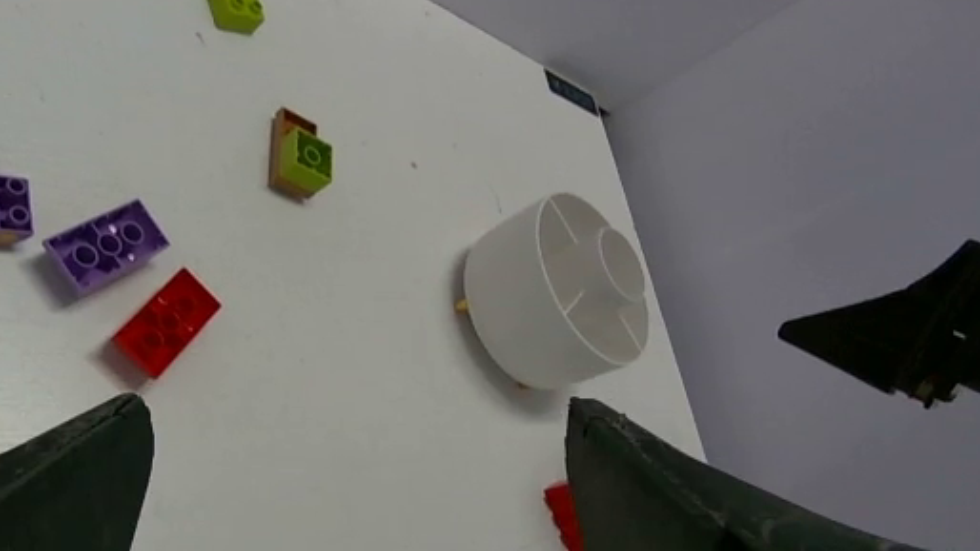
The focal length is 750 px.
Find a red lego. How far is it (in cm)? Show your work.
Pixel: (182, 307)
Edge pixels: (146, 303), (188, 344)
Apparent size = √((188 − 146)² + (344 − 303)²) = 59 px
True size ≈ 3.2 cm
Distance from the camera = focal length × true size / apparent size = 750 × 3.2 / 59 = 40.7 cm
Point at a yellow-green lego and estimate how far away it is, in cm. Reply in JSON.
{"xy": [237, 12], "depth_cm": 53.4}
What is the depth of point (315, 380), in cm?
48.9
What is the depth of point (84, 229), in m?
0.394
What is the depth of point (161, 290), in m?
0.406
